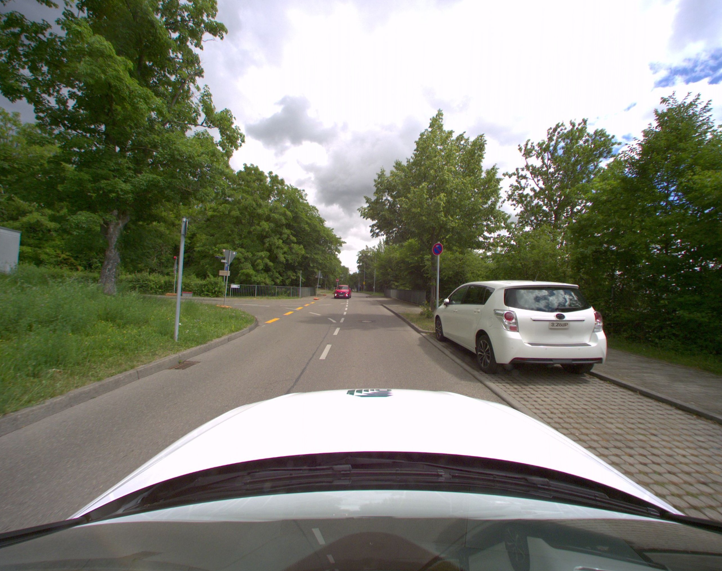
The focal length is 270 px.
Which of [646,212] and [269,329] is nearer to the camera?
[646,212]

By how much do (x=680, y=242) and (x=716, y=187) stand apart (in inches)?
44.0

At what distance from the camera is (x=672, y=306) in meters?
5.99

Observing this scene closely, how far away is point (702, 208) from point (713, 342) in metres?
2.71

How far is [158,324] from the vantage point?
6.38m

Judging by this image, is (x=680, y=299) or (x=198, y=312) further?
(x=198, y=312)

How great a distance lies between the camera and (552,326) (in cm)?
408

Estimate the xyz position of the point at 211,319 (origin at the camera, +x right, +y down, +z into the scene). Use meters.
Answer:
(-5.05, 1.12, 9.36)

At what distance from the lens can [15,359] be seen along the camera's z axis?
12.9 ft

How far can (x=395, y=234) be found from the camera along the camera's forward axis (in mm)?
12793

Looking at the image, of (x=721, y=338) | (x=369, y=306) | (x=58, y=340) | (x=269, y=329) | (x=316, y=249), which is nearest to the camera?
(x=58, y=340)

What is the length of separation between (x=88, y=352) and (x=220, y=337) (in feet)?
10.1

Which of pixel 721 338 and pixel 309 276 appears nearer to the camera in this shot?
pixel 721 338

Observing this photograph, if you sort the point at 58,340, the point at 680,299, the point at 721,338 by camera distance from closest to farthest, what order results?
the point at 58,340 → the point at 721,338 → the point at 680,299

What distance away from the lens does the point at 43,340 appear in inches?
160

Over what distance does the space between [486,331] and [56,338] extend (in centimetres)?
765

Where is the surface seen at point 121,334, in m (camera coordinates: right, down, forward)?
(-5.06, 1.01, 5.88)

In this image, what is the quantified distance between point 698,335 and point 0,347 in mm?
12795

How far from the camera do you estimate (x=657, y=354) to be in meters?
5.63

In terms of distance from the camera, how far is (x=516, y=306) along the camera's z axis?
431 centimetres

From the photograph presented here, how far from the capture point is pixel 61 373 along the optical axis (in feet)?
12.8

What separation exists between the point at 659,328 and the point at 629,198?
3.26m

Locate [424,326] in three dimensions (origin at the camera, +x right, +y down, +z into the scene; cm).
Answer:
(218, 139, 927)
